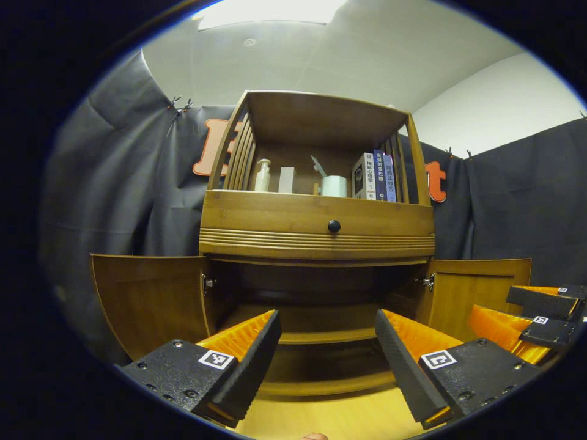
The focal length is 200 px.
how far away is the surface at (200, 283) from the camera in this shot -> 36.8cm
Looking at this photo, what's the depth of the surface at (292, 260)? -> 39.0cm
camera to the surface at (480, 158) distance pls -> 82.6cm
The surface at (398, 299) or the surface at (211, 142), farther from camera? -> the surface at (211, 142)
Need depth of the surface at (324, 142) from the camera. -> 80.2cm
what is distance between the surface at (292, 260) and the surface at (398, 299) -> 40.9cm
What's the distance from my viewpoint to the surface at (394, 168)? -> 65.2cm
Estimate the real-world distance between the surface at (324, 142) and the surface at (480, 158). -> 114.3cm
